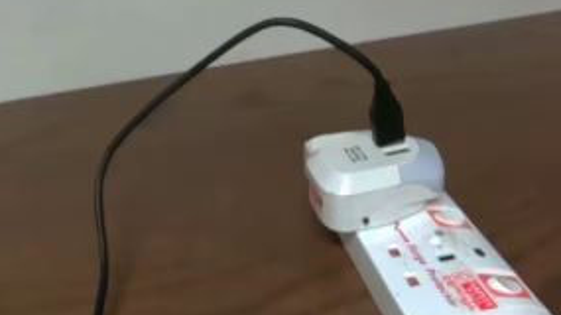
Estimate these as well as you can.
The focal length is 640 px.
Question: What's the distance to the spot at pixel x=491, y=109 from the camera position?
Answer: about 51.2 cm

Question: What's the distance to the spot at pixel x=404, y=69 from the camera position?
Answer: about 58.1 cm

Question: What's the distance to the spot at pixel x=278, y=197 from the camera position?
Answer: about 42.4 cm

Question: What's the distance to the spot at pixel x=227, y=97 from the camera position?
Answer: about 55.6 cm

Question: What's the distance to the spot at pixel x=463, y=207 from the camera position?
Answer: about 40.5 cm

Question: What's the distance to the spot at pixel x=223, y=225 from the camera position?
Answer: about 40.0 cm

